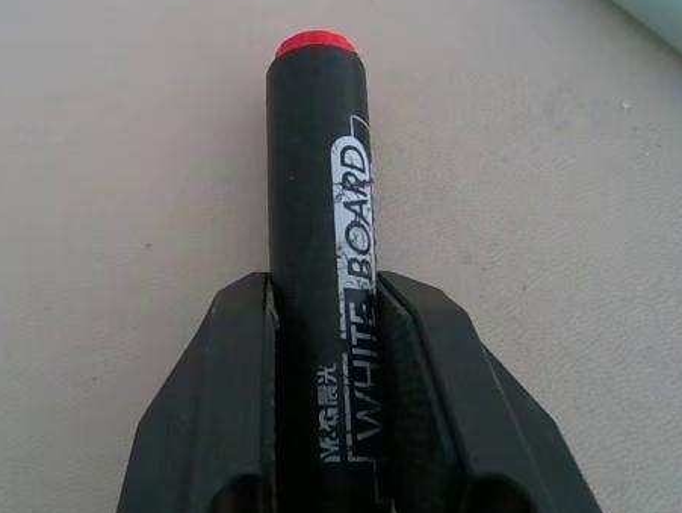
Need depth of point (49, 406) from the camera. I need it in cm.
Maybe 10.5 cm.
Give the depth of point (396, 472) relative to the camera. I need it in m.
Approximately 0.080 m.
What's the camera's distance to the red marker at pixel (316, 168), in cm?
About 9.7 cm from the camera.
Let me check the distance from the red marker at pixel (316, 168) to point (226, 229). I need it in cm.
Close to 2.9 cm.
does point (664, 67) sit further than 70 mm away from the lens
Yes.
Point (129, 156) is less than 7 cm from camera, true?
No.
